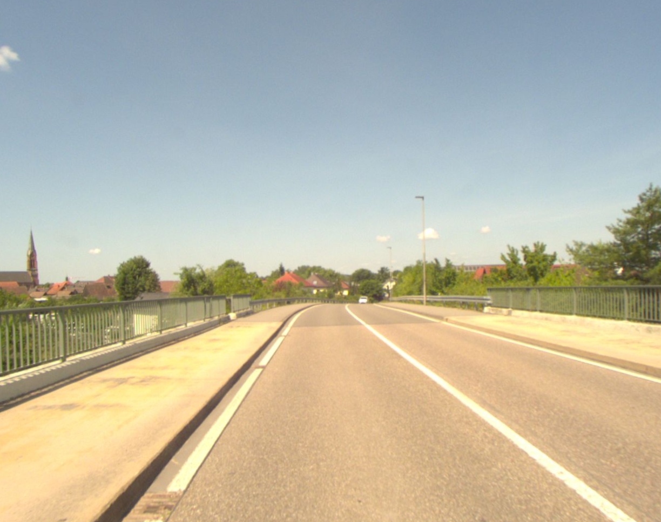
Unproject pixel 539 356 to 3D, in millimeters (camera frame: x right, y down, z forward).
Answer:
(4496, 2081, 10716)

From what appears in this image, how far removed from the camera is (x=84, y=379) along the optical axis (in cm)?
791

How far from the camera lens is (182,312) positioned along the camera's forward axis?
14.6 metres

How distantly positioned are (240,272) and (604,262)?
30.2m

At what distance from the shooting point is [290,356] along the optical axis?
11.8m

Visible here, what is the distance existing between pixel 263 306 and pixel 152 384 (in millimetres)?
26427

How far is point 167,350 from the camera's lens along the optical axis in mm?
11970

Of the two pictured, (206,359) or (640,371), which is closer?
(640,371)

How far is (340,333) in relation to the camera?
16.9 metres

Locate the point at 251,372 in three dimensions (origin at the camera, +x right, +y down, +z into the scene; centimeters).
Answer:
(-160, 224, 969)

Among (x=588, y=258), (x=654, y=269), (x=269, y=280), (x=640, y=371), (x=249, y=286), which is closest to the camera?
(x=640, y=371)

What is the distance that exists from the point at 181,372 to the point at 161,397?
2.12m

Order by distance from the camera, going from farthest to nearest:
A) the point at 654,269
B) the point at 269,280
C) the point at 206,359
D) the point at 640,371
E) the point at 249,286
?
1. the point at 269,280
2. the point at 249,286
3. the point at 654,269
4. the point at 206,359
5. the point at 640,371

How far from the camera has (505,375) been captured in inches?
332

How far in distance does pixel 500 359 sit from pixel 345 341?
5325mm

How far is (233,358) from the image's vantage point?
35.2ft

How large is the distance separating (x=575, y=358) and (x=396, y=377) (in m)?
3.87

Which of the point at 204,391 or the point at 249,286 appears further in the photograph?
the point at 249,286

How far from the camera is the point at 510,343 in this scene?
12.9 meters

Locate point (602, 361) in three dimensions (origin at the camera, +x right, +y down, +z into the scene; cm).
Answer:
(489, 183, 897)

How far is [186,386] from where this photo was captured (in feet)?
24.7

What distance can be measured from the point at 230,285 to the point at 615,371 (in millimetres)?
35589

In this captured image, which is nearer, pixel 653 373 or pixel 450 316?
pixel 653 373
